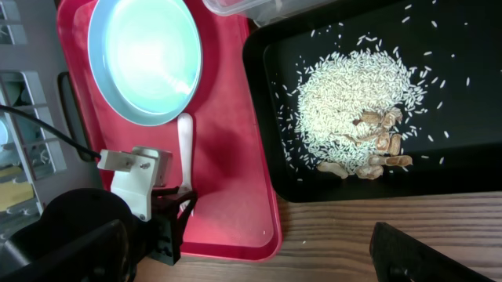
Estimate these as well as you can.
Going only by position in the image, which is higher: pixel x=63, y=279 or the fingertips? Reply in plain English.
In the image, the fingertips appear higher than pixel x=63, y=279.
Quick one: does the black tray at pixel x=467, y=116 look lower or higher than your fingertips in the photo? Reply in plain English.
The black tray at pixel x=467, y=116 is higher in the photo.
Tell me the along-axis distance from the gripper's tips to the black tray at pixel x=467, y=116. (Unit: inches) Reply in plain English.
Along where the gripper points, the separation between its tips and the black tray at pixel x=467, y=116 is 6.0 inches.
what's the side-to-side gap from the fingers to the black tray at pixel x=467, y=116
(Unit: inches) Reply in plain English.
The left/right gap between the gripper fingers and the black tray at pixel x=467, y=116 measures 8.0 inches right.
